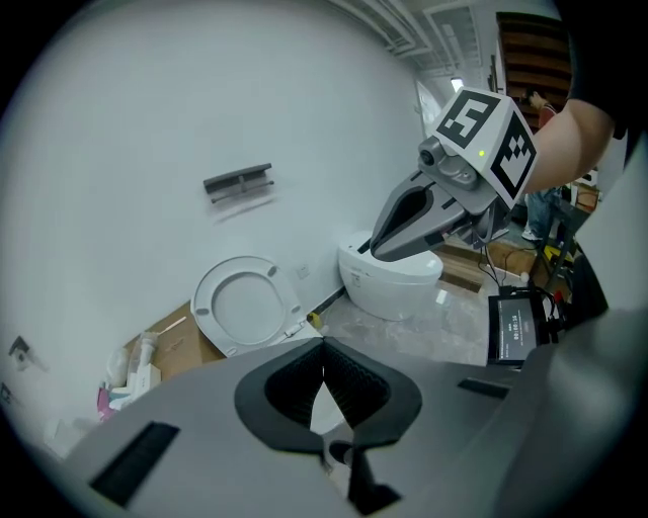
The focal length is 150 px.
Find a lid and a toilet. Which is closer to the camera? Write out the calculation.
Lid: pixel (246, 305), depth ≈ 53.3 cm
Toilet: pixel (390, 290), depth ≈ 85.0 cm
Depths: 53.3 < 85.0
Closer to the camera: lid
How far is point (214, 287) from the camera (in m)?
0.428
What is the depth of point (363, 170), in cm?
109.9
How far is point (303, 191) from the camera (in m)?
0.835
